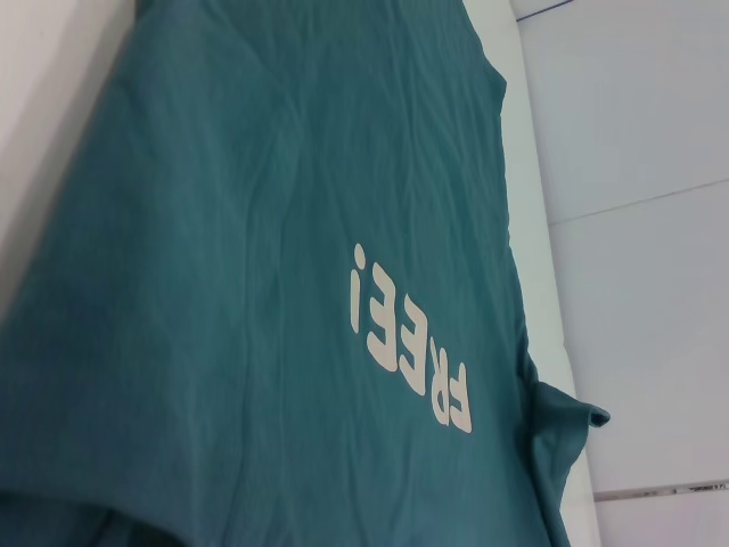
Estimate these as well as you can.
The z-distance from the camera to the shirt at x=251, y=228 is 24.9 centimetres.
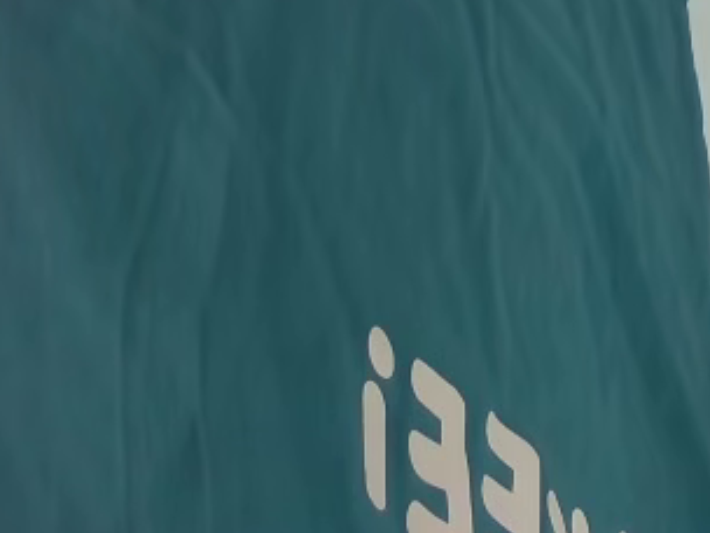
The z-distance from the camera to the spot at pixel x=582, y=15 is 60.9 centimetres.
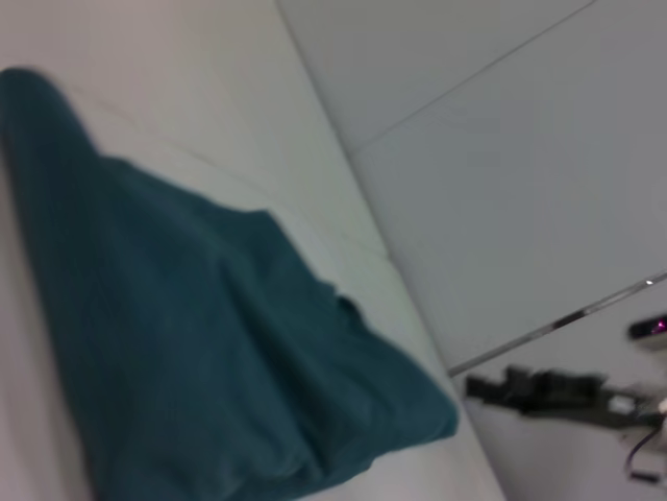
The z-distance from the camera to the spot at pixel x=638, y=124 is 82.7 centimetres.
